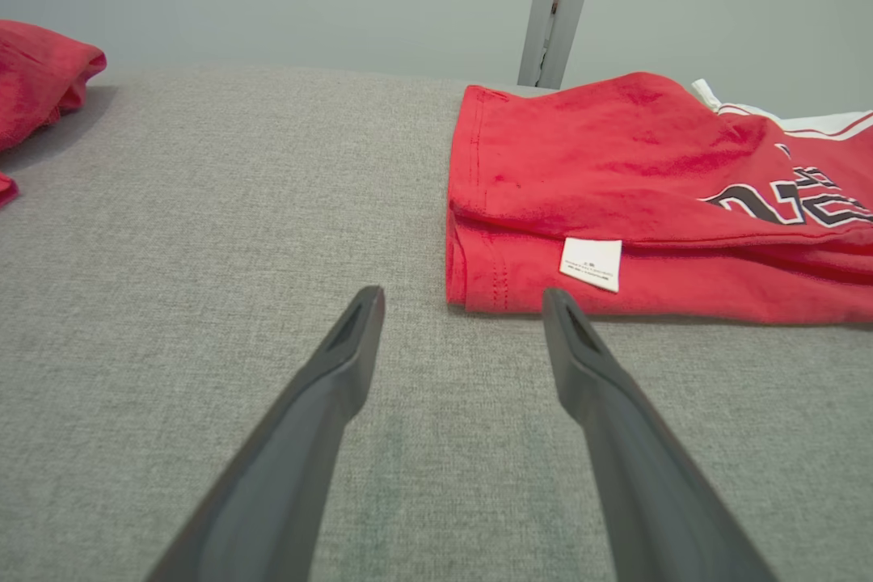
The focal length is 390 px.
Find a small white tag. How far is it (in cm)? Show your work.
Pixel: (589, 263)
Edge pixels: (560, 262), (618, 266)
Apparent size = √((618 - 560)² + (266 - 262)²) = 58 px
Real size ≈ 2.7 cm
Distance from the camera = focal length · real size / apparent size = 390 · 2.7 / 58 = 18.2 cm
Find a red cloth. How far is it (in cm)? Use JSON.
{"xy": [607, 160], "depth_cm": 25.4}
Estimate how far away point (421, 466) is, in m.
0.131
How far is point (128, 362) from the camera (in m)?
0.142
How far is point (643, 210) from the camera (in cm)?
18.7
